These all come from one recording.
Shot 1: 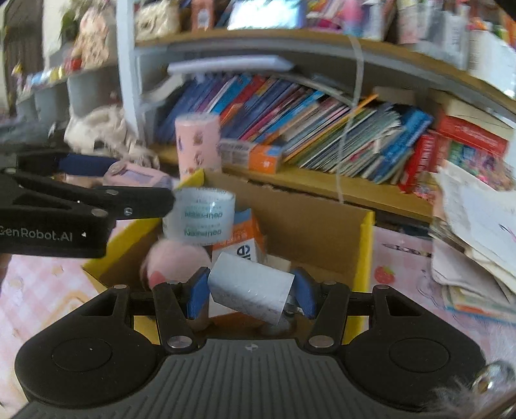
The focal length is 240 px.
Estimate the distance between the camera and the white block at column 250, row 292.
11.7 cm
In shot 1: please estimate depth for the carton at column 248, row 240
27.4 cm
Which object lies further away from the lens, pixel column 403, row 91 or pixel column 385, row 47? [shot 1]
pixel column 403, row 91
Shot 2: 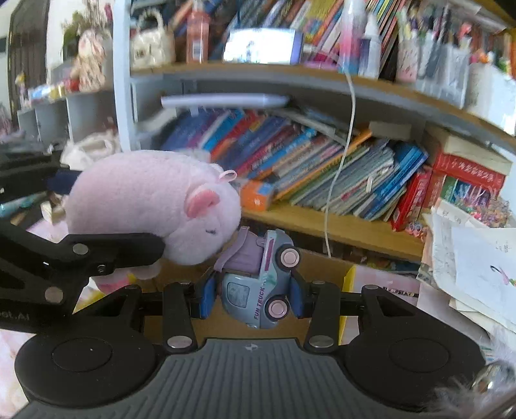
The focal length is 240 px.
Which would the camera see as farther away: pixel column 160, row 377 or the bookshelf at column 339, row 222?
the bookshelf at column 339, row 222
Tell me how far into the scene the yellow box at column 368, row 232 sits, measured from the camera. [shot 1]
24.1 cm
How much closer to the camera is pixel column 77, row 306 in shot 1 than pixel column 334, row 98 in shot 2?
20.8 cm
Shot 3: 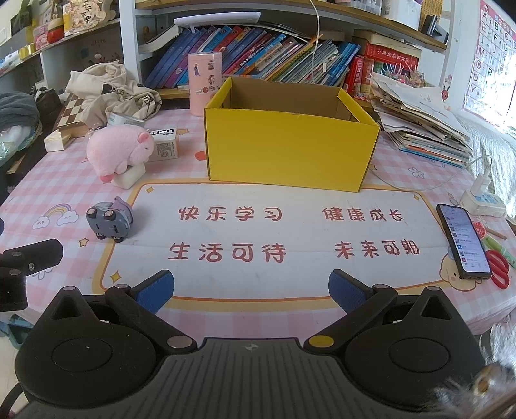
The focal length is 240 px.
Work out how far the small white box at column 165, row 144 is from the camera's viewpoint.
40.1 cm
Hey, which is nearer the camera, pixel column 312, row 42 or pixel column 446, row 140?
pixel column 446, row 140
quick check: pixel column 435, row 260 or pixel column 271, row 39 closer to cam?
pixel column 435, row 260
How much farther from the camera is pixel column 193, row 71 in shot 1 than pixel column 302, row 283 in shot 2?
29.1 cm
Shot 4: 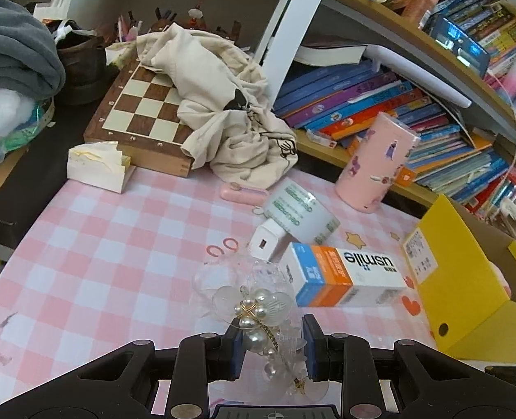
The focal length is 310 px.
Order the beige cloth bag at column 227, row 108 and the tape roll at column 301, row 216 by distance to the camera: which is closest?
the tape roll
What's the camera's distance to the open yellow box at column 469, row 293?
30.0 cm
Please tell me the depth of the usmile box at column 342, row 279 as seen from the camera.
29.5 cm
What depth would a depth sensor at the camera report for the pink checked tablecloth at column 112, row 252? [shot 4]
27.1 cm
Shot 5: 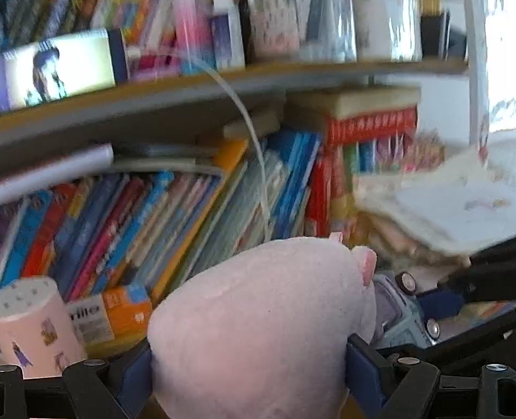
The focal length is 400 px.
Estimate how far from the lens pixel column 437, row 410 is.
8.1 cm
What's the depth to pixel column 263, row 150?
58.4 cm
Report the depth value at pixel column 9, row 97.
37.4 cm
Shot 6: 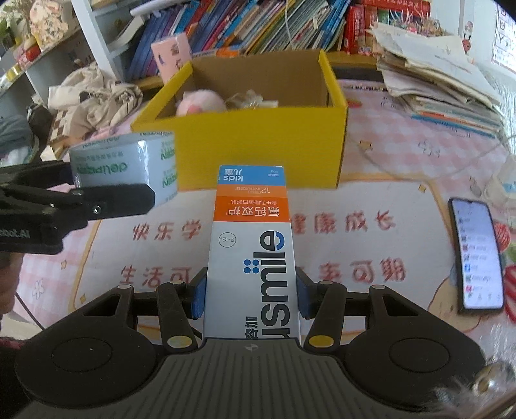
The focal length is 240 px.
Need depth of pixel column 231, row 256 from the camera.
11.9 cm
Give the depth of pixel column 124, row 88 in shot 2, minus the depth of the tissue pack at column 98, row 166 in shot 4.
12.6 cm
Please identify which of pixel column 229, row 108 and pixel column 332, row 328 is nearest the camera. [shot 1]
pixel column 332, row 328
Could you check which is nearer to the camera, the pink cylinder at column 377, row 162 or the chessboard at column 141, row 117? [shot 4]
the chessboard
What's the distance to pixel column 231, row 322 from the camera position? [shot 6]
9.6 cm
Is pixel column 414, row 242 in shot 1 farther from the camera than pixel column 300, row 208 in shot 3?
yep
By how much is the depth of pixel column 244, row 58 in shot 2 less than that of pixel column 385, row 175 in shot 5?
25.6 cm
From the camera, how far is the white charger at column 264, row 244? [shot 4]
32.6 cm
